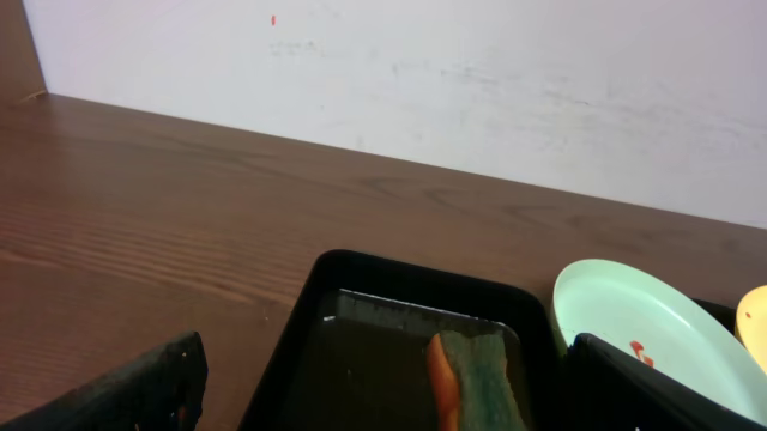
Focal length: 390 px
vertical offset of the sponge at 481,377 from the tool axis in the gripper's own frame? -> down by 13.1 centimetres
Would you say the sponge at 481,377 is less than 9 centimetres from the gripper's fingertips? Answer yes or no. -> no
